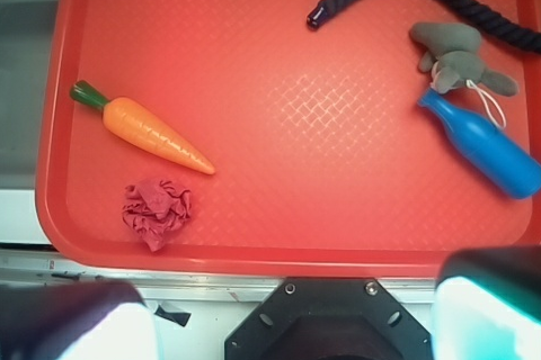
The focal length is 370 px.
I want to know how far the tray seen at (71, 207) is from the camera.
0.291 m
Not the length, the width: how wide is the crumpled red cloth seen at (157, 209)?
0.048 m
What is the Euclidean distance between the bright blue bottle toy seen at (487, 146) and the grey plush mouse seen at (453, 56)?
0.072 m
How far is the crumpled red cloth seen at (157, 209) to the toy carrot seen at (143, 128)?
0.063 m
